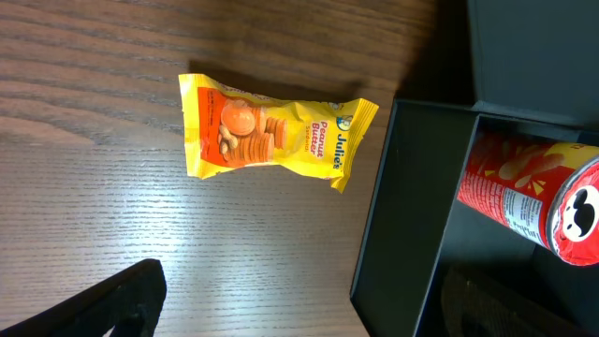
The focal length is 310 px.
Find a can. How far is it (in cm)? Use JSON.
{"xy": [529, 185], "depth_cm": 17.9}
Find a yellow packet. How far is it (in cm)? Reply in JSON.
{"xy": [248, 129], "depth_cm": 18.2}
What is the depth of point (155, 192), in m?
0.210
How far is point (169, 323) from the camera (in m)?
0.242
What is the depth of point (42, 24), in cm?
16.8
